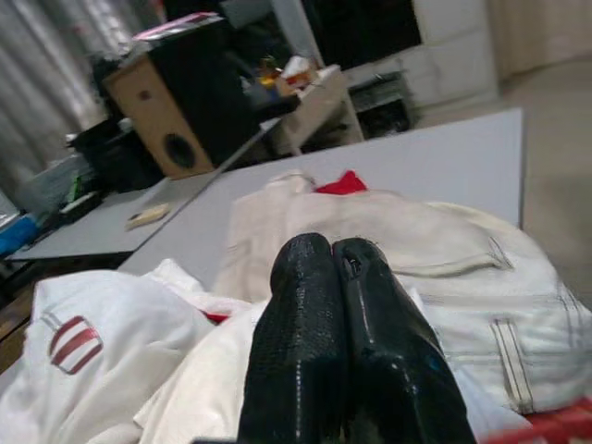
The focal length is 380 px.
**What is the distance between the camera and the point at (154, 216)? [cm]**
92.4 cm

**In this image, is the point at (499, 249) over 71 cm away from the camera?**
No

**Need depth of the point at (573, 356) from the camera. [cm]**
24.1 cm

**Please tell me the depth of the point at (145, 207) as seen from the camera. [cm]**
106.6 cm

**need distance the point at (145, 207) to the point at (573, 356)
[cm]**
103.4 cm

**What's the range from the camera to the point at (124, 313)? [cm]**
31.2 cm

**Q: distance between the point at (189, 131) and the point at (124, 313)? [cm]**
79.7 cm

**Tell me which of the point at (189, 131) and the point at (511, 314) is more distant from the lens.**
The point at (189, 131)

